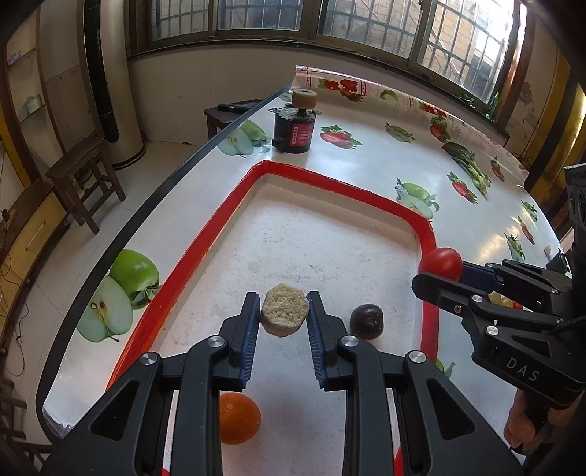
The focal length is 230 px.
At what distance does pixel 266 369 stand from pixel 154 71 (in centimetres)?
191.7

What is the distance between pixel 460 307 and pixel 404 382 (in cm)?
6.6

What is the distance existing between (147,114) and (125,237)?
1.932 metres

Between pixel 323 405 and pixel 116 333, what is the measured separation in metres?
0.167

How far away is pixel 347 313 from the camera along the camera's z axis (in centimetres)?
17.2

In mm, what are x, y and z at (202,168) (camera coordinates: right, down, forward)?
(-90, -83, 239)

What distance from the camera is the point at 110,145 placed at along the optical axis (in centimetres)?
126.9

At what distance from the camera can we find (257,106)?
0.377 meters

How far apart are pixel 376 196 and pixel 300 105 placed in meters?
0.156

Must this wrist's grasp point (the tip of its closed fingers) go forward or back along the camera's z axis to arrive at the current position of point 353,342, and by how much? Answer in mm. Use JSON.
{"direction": "back", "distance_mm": 53}

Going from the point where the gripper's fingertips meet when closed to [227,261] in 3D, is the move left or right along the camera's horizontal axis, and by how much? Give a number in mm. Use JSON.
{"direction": "left", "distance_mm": 47}

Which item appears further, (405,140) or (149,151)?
(149,151)

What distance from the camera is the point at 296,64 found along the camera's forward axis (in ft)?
3.297

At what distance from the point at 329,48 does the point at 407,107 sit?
0.825 meters

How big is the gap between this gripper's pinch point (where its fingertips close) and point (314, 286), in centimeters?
6.1

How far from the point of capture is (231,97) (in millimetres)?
1265

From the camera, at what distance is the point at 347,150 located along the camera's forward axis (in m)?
0.336

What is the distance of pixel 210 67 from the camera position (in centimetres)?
110.2

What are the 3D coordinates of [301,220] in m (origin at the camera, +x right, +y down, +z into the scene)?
(0.020, -0.020, 0.228)

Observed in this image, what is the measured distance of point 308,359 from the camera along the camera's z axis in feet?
0.487

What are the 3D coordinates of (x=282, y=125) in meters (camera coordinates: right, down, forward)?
(0.001, -0.158, 0.282)

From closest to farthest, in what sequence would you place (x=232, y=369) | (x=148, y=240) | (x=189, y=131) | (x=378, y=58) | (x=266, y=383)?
(x=232, y=369) → (x=266, y=383) → (x=148, y=240) → (x=378, y=58) → (x=189, y=131)

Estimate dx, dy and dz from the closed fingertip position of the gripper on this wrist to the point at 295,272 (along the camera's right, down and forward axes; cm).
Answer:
(1.2, -0.7, 6.1)

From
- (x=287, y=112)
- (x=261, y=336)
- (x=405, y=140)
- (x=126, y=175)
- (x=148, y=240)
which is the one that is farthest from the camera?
(x=126, y=175)

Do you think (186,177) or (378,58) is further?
(378,58)

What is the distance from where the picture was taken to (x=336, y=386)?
67 millimetres
